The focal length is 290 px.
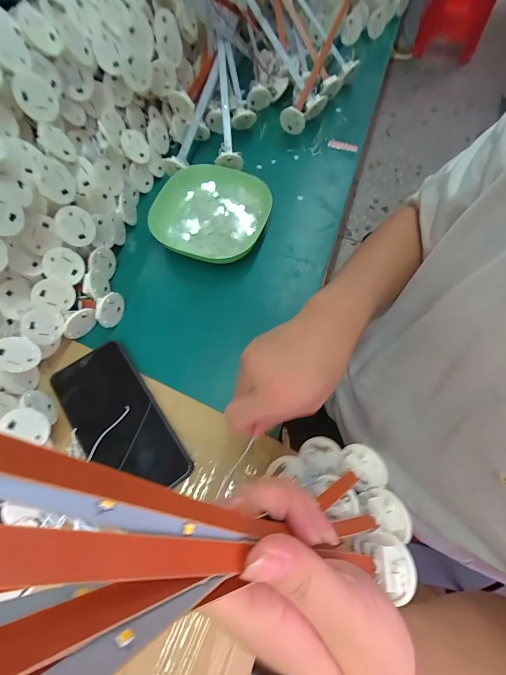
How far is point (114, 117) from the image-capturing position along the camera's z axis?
0.381 m

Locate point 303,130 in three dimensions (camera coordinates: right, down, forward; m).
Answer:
(0.079, -0.324, 0.448)

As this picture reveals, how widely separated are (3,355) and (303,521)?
0.293 meters

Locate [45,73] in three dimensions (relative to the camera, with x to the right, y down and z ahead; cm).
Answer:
(-22.0, -28.1, 30.5)

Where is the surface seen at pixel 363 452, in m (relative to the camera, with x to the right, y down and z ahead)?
(0.088, 0.092, 0.229)

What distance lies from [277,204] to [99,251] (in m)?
0.241

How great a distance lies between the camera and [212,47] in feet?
1.383

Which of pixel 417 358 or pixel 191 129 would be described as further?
pixel 191 129

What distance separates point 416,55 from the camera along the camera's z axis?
1889mm

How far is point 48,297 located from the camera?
29.6 cm

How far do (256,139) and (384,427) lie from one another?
45.3cm

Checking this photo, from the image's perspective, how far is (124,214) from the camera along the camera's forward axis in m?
0.368

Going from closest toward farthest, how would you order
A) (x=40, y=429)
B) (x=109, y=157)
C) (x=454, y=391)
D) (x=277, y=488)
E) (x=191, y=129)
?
(x=277, y=488), (x=454, y=391), (x=40, y=429), (x=109, y=157), (x=191, y=129)

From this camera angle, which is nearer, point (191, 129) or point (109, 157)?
point (109, 157)

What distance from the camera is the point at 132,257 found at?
36.9 centimetres

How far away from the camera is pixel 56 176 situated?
28.2 cm

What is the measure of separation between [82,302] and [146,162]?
0.710ft

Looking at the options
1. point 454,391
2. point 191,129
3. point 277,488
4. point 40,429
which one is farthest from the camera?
point 191,129

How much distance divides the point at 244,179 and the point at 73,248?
228 mm

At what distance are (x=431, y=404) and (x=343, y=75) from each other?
1.779 feet

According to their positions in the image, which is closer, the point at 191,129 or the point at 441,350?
the point at 441,350

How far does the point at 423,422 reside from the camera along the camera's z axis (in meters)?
0.278

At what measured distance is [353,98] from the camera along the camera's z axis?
50.1cm
